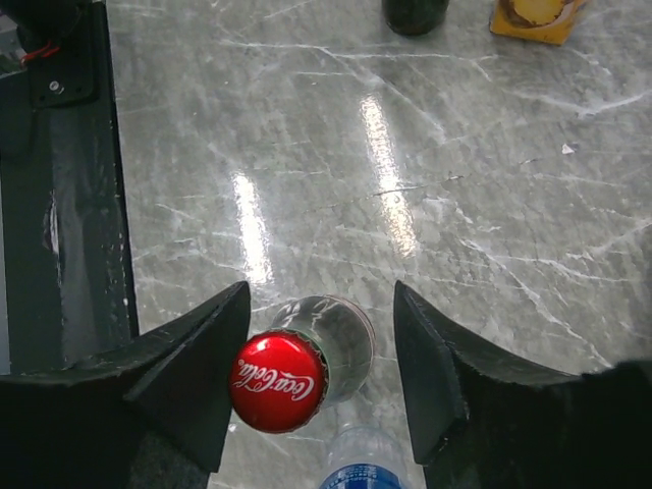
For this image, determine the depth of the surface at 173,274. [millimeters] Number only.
371
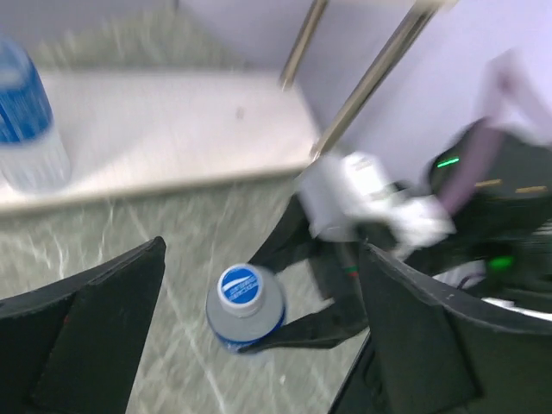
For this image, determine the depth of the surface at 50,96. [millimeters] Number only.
446
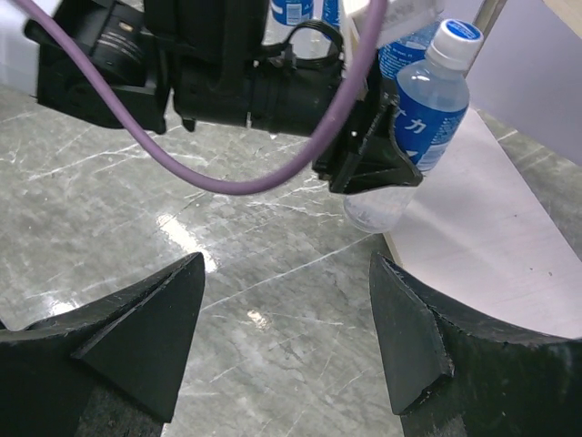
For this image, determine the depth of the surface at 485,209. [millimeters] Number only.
426
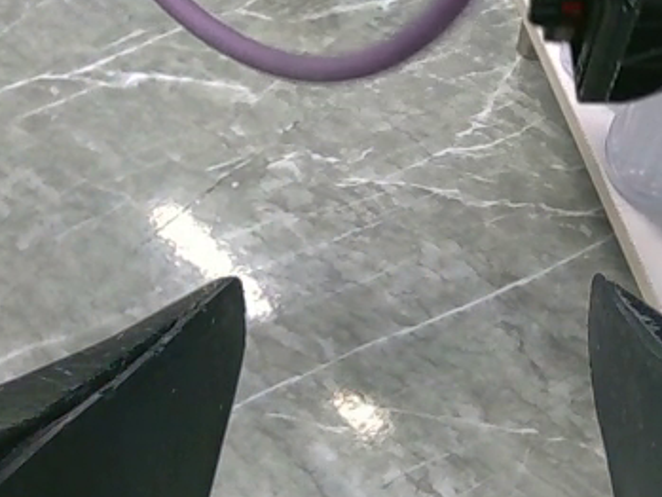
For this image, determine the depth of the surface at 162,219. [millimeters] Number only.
498
